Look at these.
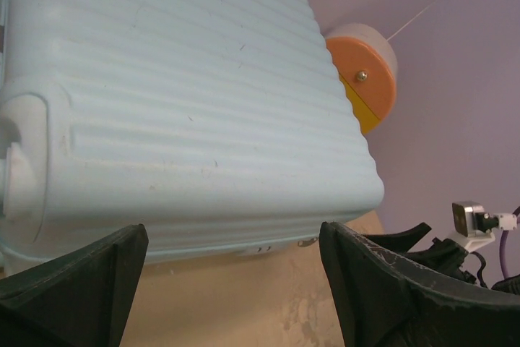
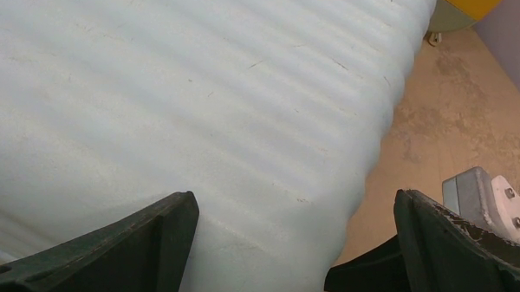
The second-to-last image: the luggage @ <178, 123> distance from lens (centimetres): 23.1
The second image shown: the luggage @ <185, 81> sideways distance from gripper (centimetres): left 5.7
